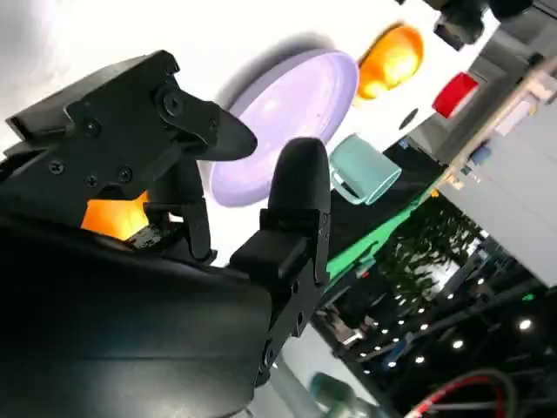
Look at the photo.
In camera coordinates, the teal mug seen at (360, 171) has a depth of 20.7 in.
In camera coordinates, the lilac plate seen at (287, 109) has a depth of 13.5 in.
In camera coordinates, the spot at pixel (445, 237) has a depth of 162.0 in.
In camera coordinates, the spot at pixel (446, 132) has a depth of 92.8 in.
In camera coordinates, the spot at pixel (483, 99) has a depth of 86.0 in.
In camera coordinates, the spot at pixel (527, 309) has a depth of 169.5 in.
